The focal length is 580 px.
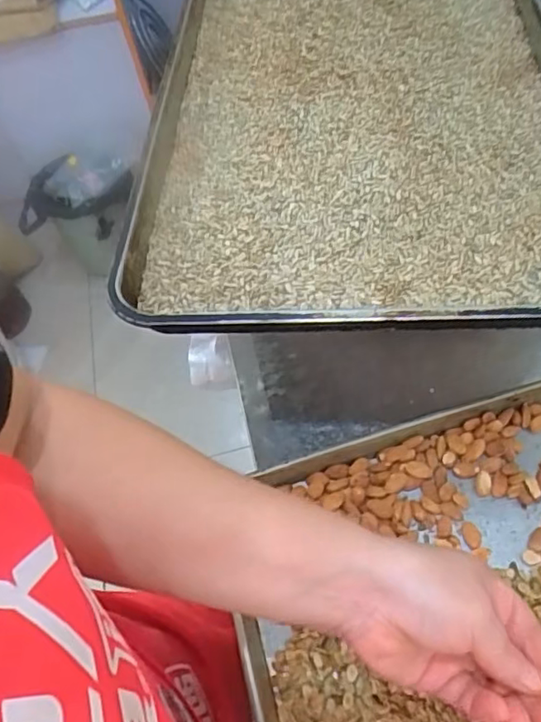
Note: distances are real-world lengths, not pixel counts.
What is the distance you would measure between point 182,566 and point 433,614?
12.9cm

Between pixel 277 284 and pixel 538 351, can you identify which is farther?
pixel 538 351

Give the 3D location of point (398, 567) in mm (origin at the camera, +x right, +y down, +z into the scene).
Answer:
(66, 106, 299)

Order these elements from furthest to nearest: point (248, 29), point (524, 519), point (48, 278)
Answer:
point (48, 278)
point (248, 29)
point (524, 519)

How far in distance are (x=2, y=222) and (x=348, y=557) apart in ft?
5.531

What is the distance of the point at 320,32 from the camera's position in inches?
25.76

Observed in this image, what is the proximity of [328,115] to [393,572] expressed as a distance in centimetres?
44.7

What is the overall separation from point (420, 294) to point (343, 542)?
0.702 feet

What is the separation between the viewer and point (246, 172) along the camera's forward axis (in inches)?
21.13

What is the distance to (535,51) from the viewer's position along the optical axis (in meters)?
0.591

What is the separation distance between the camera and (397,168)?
20.53 inches

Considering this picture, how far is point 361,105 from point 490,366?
0.295 m

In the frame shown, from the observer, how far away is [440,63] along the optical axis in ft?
1.999

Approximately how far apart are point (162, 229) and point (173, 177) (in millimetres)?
66

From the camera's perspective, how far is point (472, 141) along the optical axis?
53.5 cm

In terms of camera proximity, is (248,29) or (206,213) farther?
(248,29)

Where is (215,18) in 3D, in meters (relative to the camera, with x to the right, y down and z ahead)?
(-0.064, -0.402, 0.675)

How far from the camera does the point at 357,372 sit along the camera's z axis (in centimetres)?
55.2

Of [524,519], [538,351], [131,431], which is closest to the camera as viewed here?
[131,431]

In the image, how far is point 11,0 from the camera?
134.8 centimetres

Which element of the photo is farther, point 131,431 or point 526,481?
point 526,481

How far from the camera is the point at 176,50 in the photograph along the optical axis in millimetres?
594

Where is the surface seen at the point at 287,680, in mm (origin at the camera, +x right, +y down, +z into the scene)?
(13, 231, 432)
